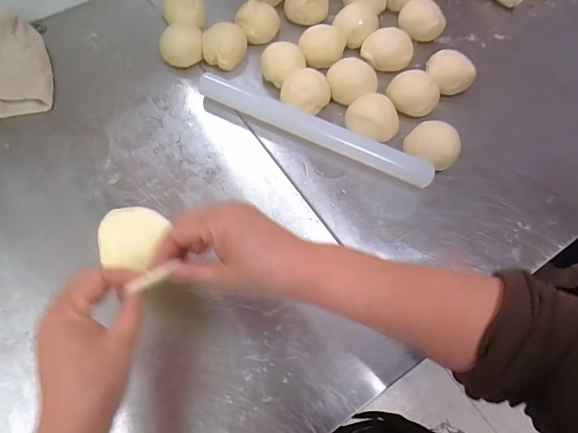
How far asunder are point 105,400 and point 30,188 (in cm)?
33.2

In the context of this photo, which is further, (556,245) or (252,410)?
(556,245)

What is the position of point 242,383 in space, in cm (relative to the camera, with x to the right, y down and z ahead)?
(-4.6, 16.5, 39.4)

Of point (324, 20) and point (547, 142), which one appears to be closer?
point (547, 142)

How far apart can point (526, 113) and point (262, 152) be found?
358 mm

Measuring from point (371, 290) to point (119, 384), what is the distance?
187 millimetres

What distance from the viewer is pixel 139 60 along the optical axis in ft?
1.896

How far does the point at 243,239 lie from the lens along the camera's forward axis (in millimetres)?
301

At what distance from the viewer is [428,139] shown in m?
0.479

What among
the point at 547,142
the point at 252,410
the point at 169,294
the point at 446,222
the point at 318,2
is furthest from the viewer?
the point at 318,2

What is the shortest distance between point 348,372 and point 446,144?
0.284 meters

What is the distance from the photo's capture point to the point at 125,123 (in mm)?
527

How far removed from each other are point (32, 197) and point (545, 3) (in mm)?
810

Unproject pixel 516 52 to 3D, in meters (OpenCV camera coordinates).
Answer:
(0.333, -0.240, 0.585)

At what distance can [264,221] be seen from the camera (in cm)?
30.8

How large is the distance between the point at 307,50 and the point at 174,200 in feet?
0.911

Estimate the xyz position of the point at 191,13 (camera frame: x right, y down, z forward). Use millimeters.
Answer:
(-141, -294, 578)

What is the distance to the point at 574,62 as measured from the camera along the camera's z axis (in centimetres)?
59.5

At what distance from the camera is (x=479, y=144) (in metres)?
0.513

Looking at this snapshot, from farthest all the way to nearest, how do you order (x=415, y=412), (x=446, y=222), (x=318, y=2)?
(x=415, y=412)
(x=318, y=2)
(x=446, y=222)

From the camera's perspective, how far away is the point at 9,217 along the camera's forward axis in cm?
46.6

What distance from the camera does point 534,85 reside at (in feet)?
1.815
